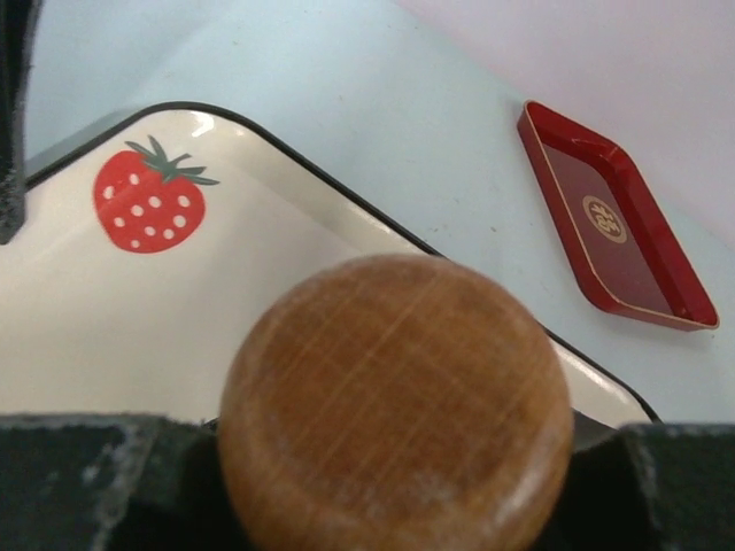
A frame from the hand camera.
Is it the case that the surface at (490,118) lies farther from the camera than the surface at (121,406)?
yep
Give me the depth of the surface at (516,321). [inches]
about 2.7 inches
Are the camera and the surface at (218,210) separated by more than 6 inches?
yep
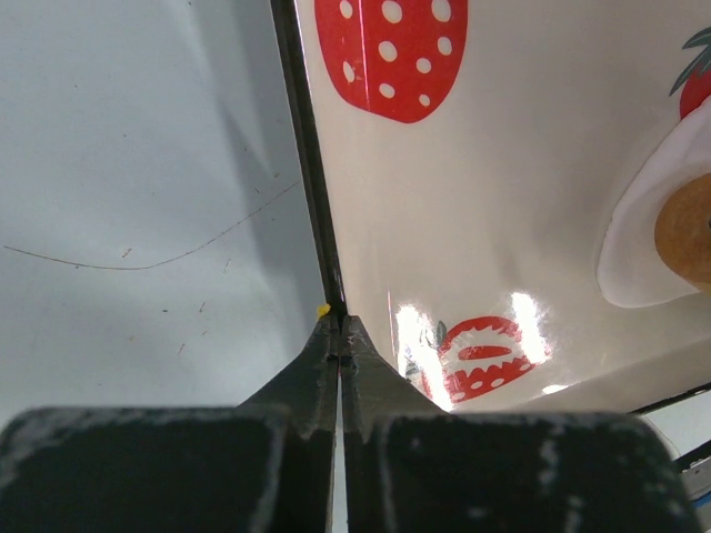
Is it the case that the surface at (392,392) lies farther from the camera than the surface at (578,27)?
nope
Give me the depth of the surface at (701,147). [inches]
about 6.8 inches
Are the camera and the surface at (132,214) separated by more than 3 inches?
yep
